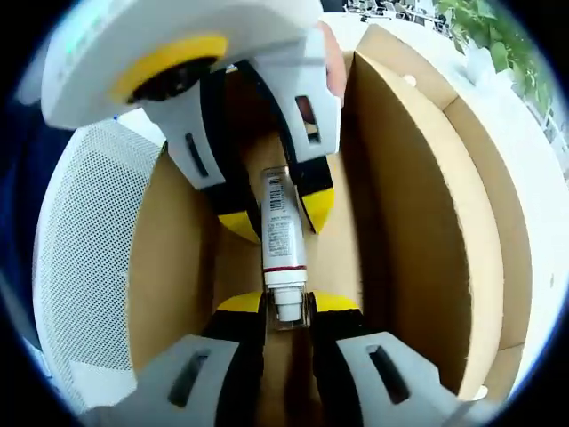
Of the small white tube and the box, the more distant from the viewpoint is the small white tube.
To grasp the small white tube, the gripper must open about three centimetres.
